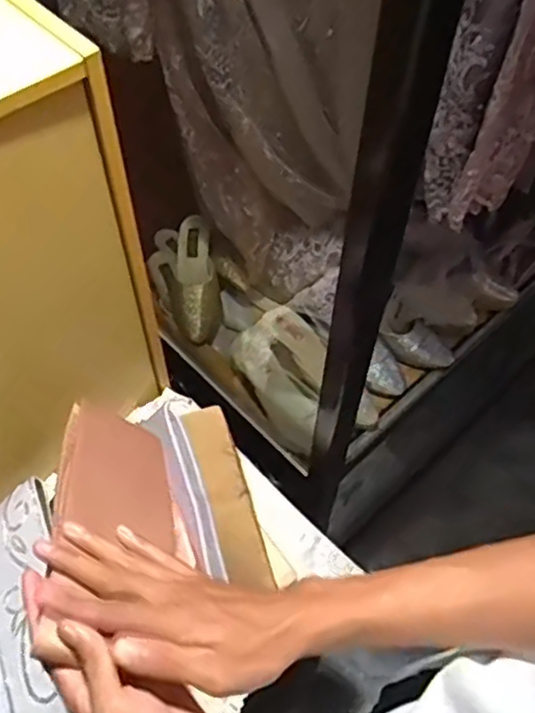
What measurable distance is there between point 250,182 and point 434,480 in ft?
2.946

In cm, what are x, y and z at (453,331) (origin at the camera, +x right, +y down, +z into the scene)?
(30.6, -4.2, 110.6)

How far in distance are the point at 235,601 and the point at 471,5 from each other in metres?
0.514

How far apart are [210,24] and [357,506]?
105.2 cm

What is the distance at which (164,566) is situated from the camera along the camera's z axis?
46.2cm

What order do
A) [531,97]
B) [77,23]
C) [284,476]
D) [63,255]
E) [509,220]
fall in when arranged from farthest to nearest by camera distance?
[509,220] → [284,476] → [63,255] → [77,23] → [531,97]

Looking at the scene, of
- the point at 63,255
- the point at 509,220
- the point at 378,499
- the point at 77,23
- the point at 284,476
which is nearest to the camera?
the point at 77,23

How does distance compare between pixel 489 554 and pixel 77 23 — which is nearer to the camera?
pixel 489 554

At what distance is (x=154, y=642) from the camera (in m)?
0.403

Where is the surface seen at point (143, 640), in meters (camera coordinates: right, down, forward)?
(-0.076, 0.173, 0.404)

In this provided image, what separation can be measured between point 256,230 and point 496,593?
67.4cm

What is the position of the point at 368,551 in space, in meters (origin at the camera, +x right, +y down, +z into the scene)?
(0.221, 0.427, 1.477)

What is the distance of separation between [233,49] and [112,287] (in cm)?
33.5

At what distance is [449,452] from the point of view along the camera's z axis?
1.626 m

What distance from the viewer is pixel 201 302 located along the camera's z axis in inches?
41.27

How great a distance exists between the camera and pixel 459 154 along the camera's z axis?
26.18 inches

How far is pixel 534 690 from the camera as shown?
397mm

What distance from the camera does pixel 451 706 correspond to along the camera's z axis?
41.0 centimetres

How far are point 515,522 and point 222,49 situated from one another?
1247mm

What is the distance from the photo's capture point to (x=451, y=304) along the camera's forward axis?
3.610 feet

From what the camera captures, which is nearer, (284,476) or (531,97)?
(531,97)

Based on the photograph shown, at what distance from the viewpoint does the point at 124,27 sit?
0.746 meters

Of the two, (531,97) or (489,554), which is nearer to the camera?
(489,554)
